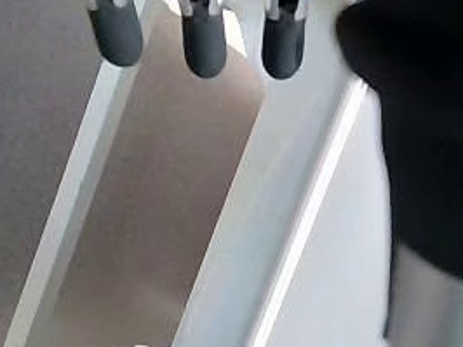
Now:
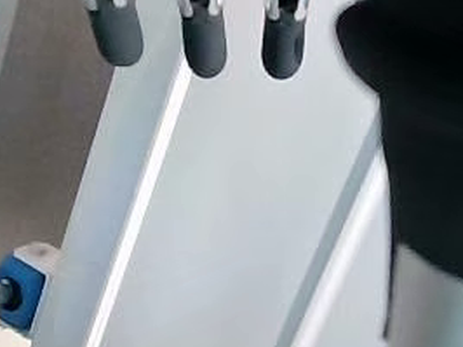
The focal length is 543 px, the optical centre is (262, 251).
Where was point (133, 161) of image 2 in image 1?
[260, 262]
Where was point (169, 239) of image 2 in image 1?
[304, 346]
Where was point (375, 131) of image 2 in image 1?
out of view
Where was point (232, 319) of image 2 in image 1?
out of view
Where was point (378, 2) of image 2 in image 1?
on the gripper
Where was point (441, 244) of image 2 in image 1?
on the gripper
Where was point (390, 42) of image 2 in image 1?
on the gripper
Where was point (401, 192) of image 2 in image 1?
on the gripper
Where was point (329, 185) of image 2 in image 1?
out of view
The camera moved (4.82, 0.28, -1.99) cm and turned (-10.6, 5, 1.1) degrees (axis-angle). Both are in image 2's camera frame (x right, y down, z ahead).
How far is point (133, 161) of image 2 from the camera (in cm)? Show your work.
Same point in image 1: (260, 262)
Lens distortion: small
Without the rotation = (260, 262) rotated by (10.6, -5, -1.1) degrees = (211, 161)
Shift in x = 211 − 133 = 78 px
Pixels from centre = 211 − 262 = -51 px
Depth = (focal length × move right − pixels from centre × move ahead) ÷ shift = (543 × 4.82 − (-51) × (-1.99)) ÷ 78 = (2617.26 − 101.49) ÷ 78 = 2515.77 ÷ 78 = 32.3 cm
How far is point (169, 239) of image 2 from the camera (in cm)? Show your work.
Same point in image 1: (304, 346)
Lens distortion: small
Without the rotation = (304, 346) rotated by (10.6, -5, -1.1) degrees = (257, 244)
Shift in x = 257 − 169 = 88 px
Pixels from centre = 257 − 262 = -5 px
Depth = (focal length × move right − pixels from centre × move ahead) ÷ shift = (543 × 4.82 − (-5) × (-1.99)) ÷ 88 = (2617.26 − 9.95) ÷ 88 = 2607.31 ÷ 88 = 29.6 cm
